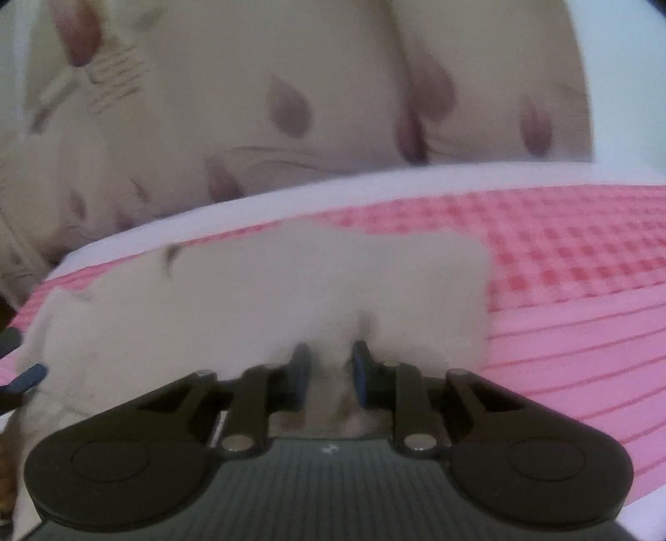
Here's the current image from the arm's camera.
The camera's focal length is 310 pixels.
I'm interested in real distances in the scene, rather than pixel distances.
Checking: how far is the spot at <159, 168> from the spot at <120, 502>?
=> Best guess: 47.3 cm.
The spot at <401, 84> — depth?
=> Somewhere near 29.0 cm.
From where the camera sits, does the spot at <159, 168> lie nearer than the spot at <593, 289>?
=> No.
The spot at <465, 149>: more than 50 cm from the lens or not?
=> No.
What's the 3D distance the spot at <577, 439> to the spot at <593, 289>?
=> It comes to 16.3 cm.
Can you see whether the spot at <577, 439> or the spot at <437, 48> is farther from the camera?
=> the spot at <437, 48>
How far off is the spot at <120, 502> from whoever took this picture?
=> About 3.2 cm from the camera.
